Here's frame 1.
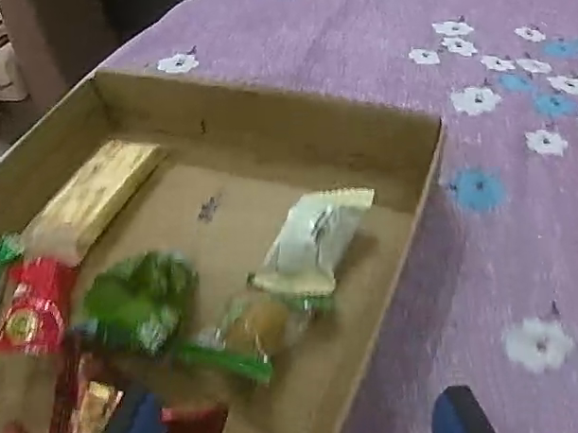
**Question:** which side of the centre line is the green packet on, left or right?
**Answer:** left

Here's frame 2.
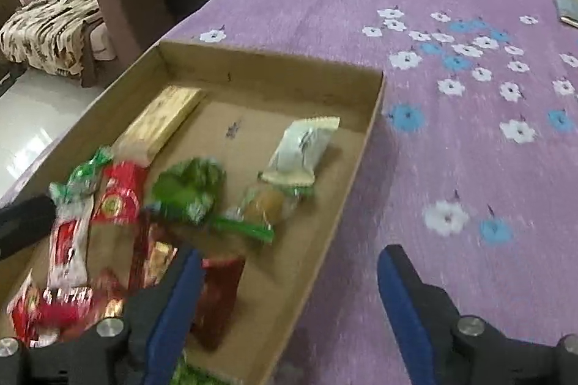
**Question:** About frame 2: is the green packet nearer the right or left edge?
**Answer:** left

